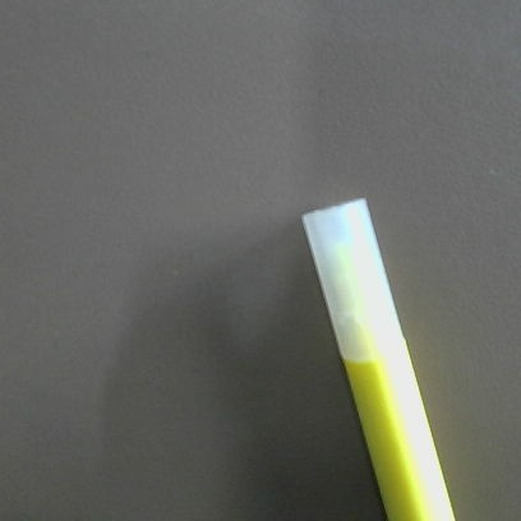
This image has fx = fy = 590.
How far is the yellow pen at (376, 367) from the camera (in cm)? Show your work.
Actual span ≈ 1.5 cm
Opposite edges: (347, 375), (409, 358)
Span in pixels = √((409 − 347)² + (375 − 358)²) = 64 px
Distance from the camera = focal length × actual span / span in pixels = 590 × 1.5 / 64 = 13.8 cm
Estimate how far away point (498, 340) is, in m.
0.15
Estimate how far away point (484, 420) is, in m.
0.15
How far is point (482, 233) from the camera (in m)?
0.15
